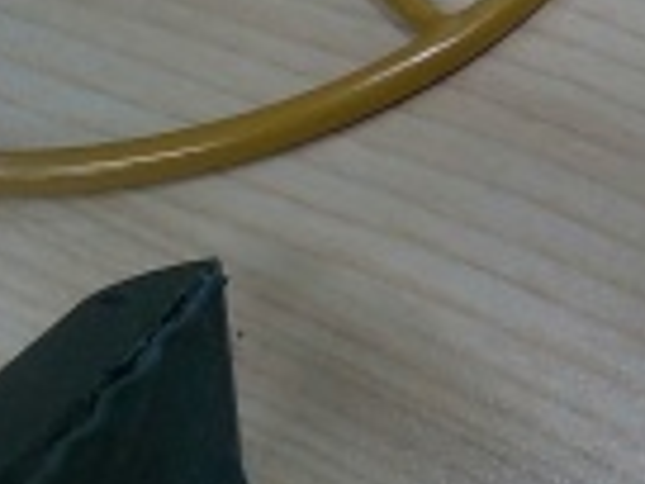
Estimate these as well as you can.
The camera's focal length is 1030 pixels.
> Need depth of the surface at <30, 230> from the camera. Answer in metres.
Around 0.127 m.
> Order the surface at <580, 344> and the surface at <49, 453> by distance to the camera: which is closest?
That's the surface at <49, 453>.
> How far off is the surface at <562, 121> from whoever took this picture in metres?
About 0.123 m from the camera.
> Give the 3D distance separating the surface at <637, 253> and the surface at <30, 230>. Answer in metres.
About 0.069 m.
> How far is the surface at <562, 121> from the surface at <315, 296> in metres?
That's roughly 0.036 m.
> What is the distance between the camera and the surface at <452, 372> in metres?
The camera is 0.111 m from the surface at <452, 372>.
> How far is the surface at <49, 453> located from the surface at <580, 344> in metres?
roughly 0.061 m
